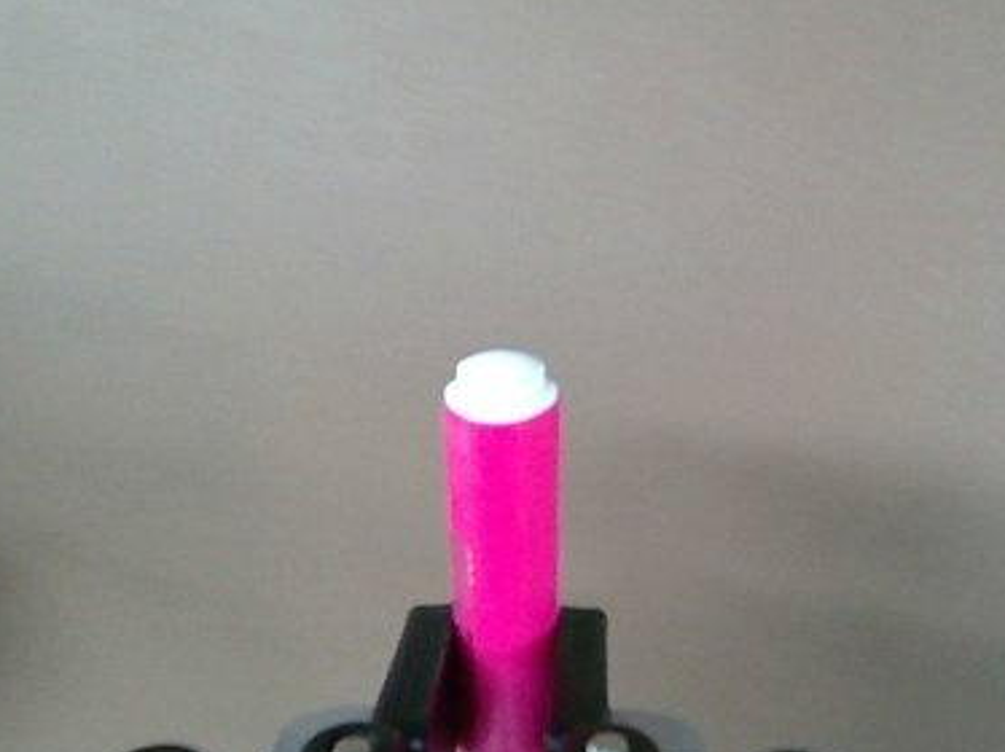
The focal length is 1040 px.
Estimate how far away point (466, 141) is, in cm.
32.0
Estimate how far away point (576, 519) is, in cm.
32.3
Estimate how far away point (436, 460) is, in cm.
32.5
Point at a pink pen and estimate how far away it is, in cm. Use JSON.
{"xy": [501, 401], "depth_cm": 13.3}
